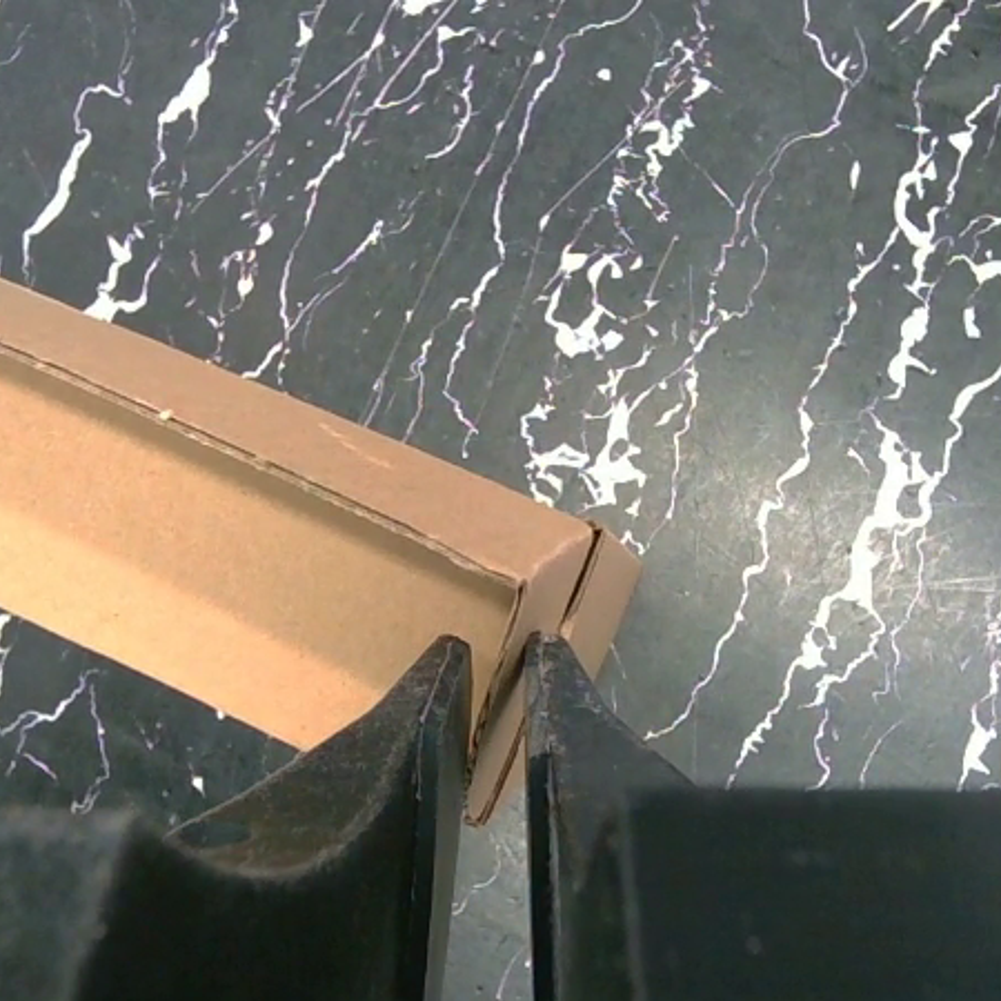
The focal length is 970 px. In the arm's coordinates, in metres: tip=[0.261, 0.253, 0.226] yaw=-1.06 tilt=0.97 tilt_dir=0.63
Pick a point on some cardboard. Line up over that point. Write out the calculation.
Cardboard: at (170, 512)
Going straight down, the gripper lands at: (518, 654)
Gap right in the picture ≈ -0.068 m
Gap up in the picture ≈ 0.026 m
Picture right, in the arm's axes = (cos(yaw), sin(yaw)) = (cos(-1.06), sin(-1.06)) = (0.489, -0.872)
Picture up, in the arm's axes = (-sin(yaw), cos(yaw)) = (0.872, 0.489)
Move = gap right × picture right + gap up × picture up = -0.068 × (0.489, -0.872) + 0.026 × (0.872, 0.489) = (-0.011, 0.072) m
Goal = tip + move = (0.261, 0.253) + (-0.011, 0.072) = (0.250, 0.325) m
Length of the move = √((-0.011)² + 0.072²) = 0.073 m
Already lined up (within 0.02 m)? 0.073 ≥ 0.02, so no
